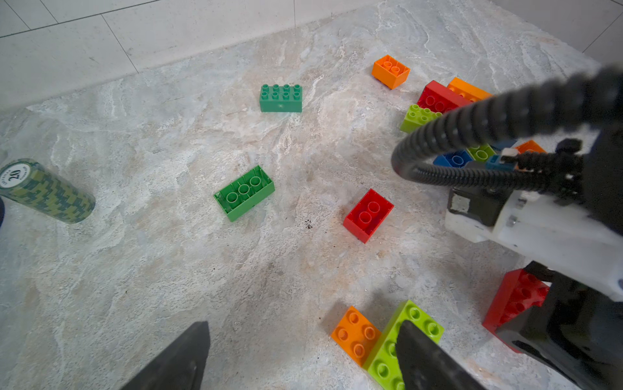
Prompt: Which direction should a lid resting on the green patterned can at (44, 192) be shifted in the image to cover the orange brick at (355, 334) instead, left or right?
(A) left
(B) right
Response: B

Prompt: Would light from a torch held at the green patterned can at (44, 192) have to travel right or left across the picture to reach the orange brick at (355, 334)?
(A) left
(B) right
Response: B

